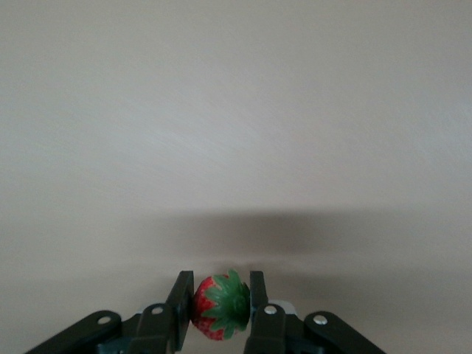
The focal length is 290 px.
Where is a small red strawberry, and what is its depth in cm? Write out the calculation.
Location: (219, 305)
Edges: (221, 274), (221, 340)
Size in pixels = 340 − 274 = 66 px
Physical size ≈ 3.2 cm
Depth = focal length × physical size ÷ size in pixels = 290 × 3.2 ÷ 66 = 14.1 cm
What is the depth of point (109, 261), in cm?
20.5
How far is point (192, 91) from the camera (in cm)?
20.5
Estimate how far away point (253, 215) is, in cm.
20.4
